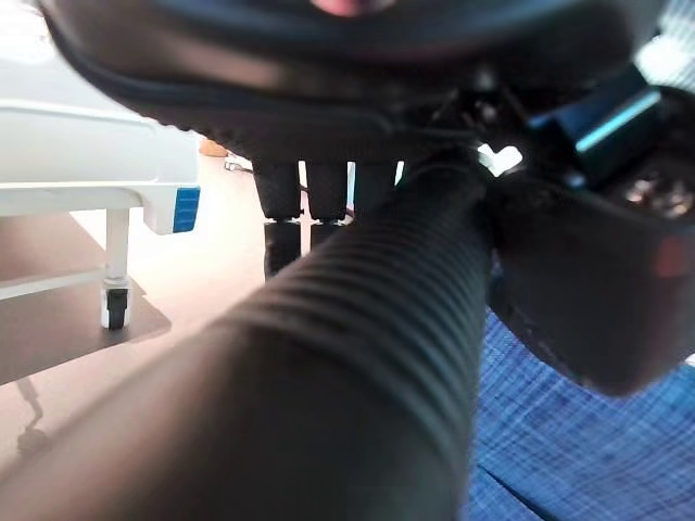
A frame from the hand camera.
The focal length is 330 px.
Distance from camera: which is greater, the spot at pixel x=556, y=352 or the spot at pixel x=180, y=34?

spot at pixel x=556, y=352

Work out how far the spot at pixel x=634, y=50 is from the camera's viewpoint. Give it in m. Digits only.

0.050

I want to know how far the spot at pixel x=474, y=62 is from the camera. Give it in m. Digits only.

0.051

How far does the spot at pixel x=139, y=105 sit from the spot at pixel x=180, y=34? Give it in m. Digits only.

0.018

